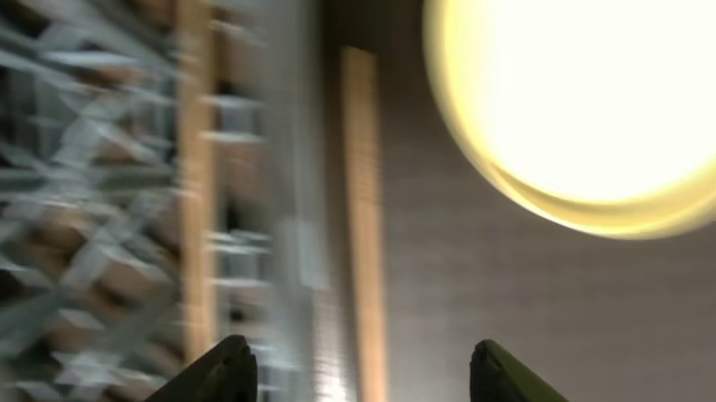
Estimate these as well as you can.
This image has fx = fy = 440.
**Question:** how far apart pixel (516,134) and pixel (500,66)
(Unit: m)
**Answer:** roughly 0.035 meters

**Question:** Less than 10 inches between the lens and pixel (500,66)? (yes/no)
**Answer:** yes

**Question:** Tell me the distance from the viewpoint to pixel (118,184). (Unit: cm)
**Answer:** About 19.8 centimeters.

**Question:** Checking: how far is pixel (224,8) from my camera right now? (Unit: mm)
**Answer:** The depth is 198 millimeters.

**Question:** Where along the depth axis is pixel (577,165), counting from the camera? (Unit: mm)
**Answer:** Approximately 225 millimeters.

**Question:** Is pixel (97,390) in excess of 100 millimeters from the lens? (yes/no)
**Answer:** yes

